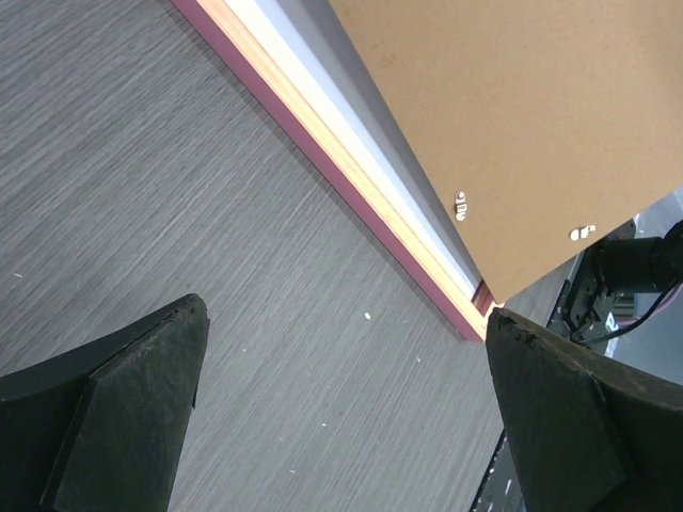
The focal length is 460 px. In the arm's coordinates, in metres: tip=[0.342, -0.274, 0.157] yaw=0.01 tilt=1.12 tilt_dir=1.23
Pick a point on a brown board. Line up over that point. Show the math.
Brown board: at (570, 104)
Going straight down, the gripper lands at: (205, 315)
Error right in the picture ≈ 0.224 m
Error up in the picture ≈ 0.153 m
Picture right, in the arm's axes = (cos(yaw), sin(yaw)) = (cos(0.01), sin(0.01)) = (1.000, 0.010)
Picture up, in the arm's axes = (-sin(yaw), cos(yaw)) = (-0.010, 1.000)
Move = error right · picture right + error up · picture up = 0.224 · (1.000, 0.010) + 0.153 · (-0.010, 1.000) = (0.222, 0.155) m
Target = tip + move = (0.342, -0.274) + (0.222, 0.155) = (0.564, -0.119) m
Length of the move = √(0.222² + 0.155²) = 0.271 m
Lined up before the move (within 0.02 m)? 0.271 ≥ 0.02, so no
